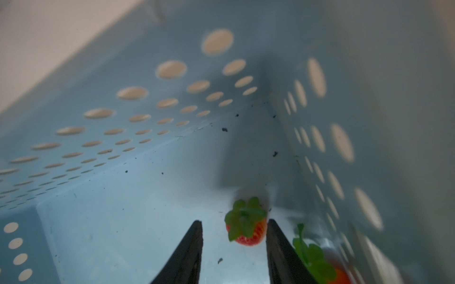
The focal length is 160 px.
For alignment with the light blue perforated basket seen at (105,194), what lateral step should the arm take?
left by 4.5 inches
How much approach distance remains between the fingertips and the light blue perforated basket seen at (105,194)?
1.8 inches
teleop check: sideways distance from claw to the red strawberry seen at (245,219)?
right by 0.4 inches
In the direction the fingers point, how far is the red strawberry seen at (245,219) ahead of the jaws?
0.5 inches
